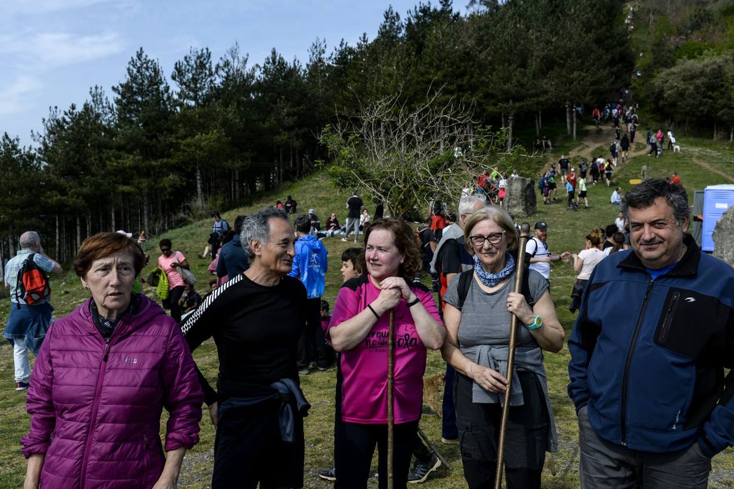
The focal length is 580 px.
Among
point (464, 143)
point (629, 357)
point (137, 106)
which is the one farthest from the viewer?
point (137, 106)

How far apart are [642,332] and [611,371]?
0.22 meters

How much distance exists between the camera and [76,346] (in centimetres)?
241

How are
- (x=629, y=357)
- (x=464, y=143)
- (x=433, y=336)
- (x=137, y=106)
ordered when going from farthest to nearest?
(x=137, y=106) > (x=464, y=143) > (x=433, y=336) > (x=629, y=357)

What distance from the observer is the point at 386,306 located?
287 cm

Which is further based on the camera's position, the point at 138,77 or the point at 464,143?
the point at 138,77

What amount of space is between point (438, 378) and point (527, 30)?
54987mm

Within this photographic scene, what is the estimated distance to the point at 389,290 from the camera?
2.87m

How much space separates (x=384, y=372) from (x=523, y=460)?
0.83m

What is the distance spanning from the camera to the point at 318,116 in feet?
170

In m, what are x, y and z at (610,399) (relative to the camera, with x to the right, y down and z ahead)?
(1.06, 0.68, 2.49)

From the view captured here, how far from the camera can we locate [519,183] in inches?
990

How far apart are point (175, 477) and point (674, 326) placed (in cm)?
216

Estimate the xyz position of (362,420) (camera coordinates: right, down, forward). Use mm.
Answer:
(-22, 906, 2973)

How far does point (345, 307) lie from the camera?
9.98ft

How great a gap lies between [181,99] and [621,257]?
4734 centimetres

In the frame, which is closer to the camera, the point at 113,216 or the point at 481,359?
the point at 481,359

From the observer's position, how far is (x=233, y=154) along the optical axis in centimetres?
4462

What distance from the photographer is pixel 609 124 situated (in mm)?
52499

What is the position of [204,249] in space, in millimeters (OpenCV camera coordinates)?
(-6186, 206, 22248)

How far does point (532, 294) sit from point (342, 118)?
47.6m

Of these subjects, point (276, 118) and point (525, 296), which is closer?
point (525, 296)

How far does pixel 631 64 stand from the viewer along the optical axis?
58.5m
